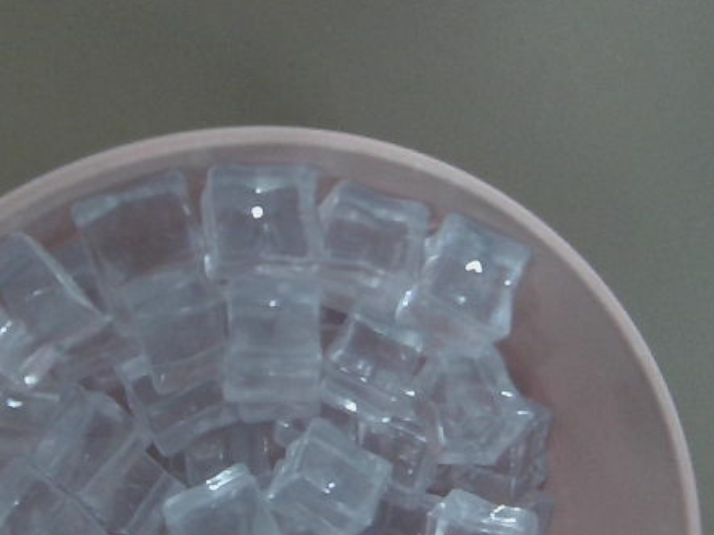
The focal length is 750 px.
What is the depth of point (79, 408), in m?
0.17
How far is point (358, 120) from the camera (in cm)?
25.5
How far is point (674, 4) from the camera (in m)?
0.29
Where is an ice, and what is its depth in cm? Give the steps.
Pixel: (373, 232)
Edges: (359, 301), (378, 191)
Size in pixels = √((378 − 359)² + (301 − 191)²) = 112 px
True size ≈ 2.6 cm
Distance = focal length × true size / size in pixels = 750 × 2.6 / 112 = 17.4 cm
